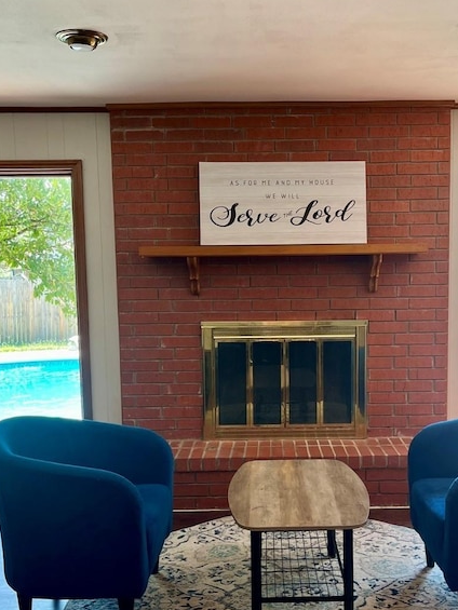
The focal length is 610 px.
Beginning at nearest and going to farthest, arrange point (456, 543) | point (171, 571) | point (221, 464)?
point (456, 543) → point (171, 571) → point (221, 464)

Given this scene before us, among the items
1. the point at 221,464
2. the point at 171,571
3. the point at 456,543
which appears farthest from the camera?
the point at 221,464

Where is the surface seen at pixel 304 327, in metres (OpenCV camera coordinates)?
(0.49, 0.15, 3.93)

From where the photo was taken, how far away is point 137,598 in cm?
246

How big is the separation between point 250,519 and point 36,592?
859 millimetres

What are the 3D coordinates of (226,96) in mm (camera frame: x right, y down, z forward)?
(-12, -1237, 3704)

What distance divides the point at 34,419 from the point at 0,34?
1.68 m

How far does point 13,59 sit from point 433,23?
196 cm

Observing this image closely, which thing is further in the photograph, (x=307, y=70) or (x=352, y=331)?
(x=352, y=331)

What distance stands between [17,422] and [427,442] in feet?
6.11

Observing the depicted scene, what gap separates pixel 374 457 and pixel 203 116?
2.34 metres

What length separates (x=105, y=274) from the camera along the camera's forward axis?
4.06 m

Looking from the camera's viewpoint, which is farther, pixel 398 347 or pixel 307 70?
pixel 398 347

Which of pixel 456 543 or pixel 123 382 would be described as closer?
pixel 456 543

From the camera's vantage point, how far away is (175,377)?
3984 mm

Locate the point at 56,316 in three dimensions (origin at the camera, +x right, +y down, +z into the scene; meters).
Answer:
(-1.16, 0.08, 4.22)

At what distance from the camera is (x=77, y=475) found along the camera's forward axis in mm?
2244

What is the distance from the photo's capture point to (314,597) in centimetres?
234

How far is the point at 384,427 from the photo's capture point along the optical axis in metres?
3.93

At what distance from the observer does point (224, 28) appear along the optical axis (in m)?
2.61

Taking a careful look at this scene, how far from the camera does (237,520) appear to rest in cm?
231

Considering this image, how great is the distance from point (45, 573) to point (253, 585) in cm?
78

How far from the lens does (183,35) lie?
2684 mm
